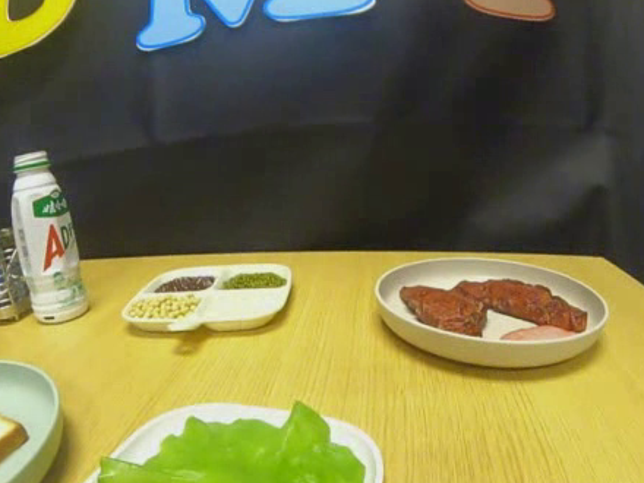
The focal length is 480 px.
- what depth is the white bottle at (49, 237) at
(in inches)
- It's roughly 17.6 inches from the lens.
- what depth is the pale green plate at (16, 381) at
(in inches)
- It's roughly 11.1 inches from the lens.
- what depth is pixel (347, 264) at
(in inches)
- It's roughly 24.3 inches from the lens.
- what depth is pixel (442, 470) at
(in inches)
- It's roughly 8.5 inches from the lens.
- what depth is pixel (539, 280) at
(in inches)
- It's roughly 17.9 inches from the lens.
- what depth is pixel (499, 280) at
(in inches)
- It's roughly 18.5 inches from the lens.
